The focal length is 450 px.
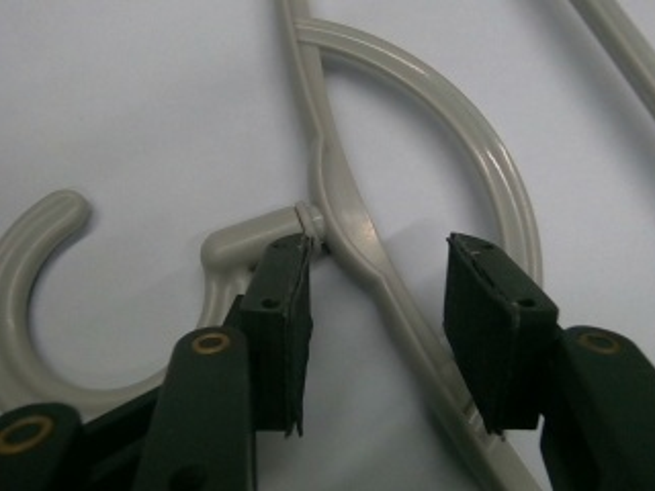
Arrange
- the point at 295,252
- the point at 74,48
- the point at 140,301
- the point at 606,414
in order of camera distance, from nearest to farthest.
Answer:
1. the point at 606,414
2. the point at 295,252
3. the point at 140,301
4. the point at 74,48

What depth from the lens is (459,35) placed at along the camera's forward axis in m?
0.142

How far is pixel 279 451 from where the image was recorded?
10.1 cm

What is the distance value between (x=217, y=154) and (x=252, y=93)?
0.023 meters

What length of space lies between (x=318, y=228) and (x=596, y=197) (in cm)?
8.1

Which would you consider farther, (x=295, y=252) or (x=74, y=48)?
(x=74, y=48)

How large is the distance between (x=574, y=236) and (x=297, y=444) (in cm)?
9.1

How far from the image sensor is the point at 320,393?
10.5 cm

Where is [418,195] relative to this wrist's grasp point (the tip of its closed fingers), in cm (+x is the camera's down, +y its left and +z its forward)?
(-2.1, -1.4, 0.9)

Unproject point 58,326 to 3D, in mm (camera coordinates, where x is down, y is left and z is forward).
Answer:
(20, 65, 108)

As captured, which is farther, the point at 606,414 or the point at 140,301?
the point at 140,301

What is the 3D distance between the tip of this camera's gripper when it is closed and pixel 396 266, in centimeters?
0.7

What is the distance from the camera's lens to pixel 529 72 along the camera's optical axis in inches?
5.44

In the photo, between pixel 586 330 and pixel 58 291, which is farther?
pixel 58 291

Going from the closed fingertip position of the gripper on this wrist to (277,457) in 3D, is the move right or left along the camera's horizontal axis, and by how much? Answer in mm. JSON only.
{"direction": "left", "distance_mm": 23}

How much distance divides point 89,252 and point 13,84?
0.059 m

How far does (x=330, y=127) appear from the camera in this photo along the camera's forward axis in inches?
4.76

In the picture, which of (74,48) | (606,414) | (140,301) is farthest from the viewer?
(74,48)

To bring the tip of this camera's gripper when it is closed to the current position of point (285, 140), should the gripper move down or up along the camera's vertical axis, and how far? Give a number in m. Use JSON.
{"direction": "up", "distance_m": 0.037}

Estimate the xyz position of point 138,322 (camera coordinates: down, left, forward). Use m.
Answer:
(0.019, 0.046, 0.109)

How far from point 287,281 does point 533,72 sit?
0.369 feet

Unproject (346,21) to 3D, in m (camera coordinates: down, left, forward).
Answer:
(-0.072, -0.006, 0.142)

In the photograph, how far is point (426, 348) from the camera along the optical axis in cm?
10.6

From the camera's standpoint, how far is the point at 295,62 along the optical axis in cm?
12.7

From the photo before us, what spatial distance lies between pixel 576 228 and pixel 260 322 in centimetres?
9.7

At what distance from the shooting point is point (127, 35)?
0.137m

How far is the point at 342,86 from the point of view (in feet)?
0.438
